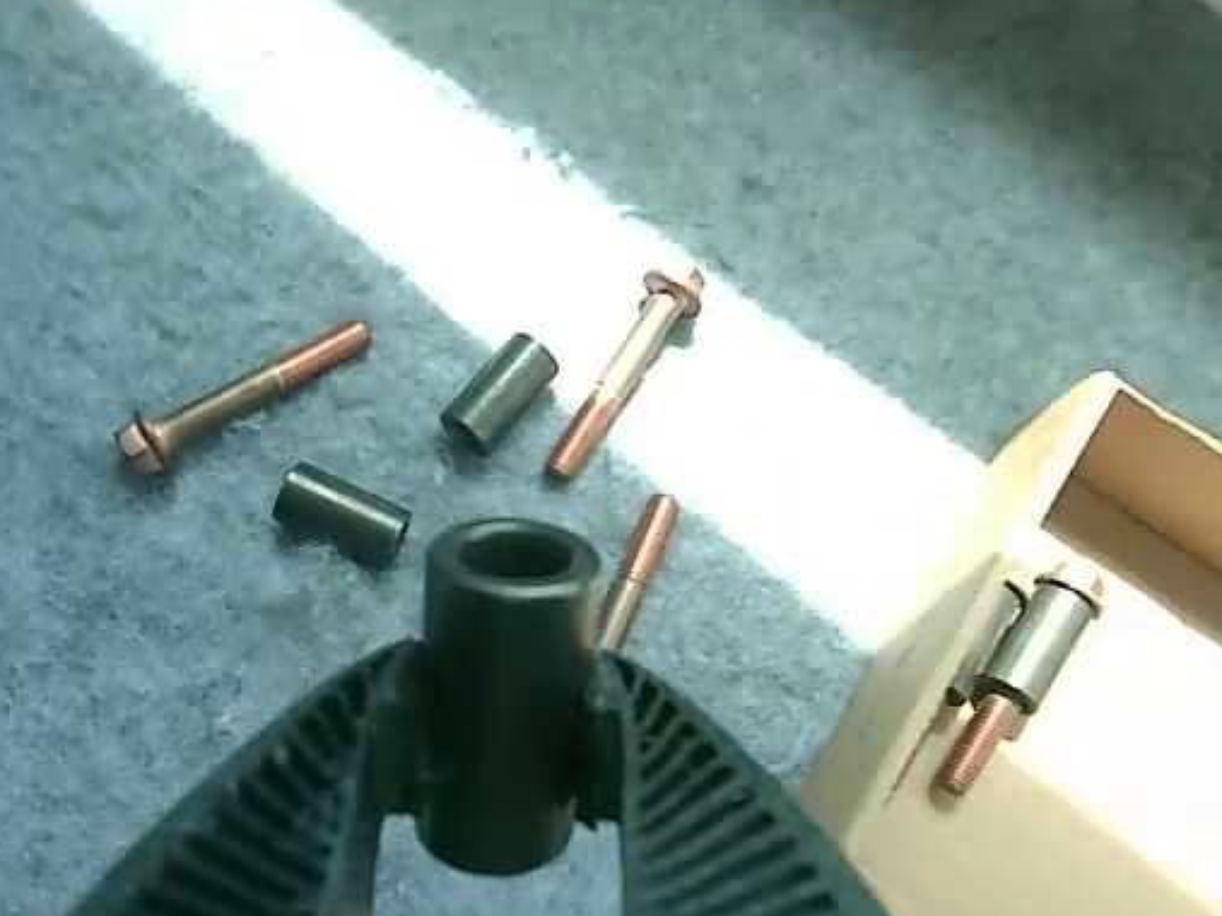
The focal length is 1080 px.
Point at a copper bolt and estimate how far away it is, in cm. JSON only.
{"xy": [148, 439], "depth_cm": 28.6}
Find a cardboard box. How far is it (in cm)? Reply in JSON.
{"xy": [1105, 890], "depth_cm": 29.7}
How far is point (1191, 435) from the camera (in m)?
0.287
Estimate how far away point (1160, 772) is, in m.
0.308
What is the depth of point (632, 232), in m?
0.337
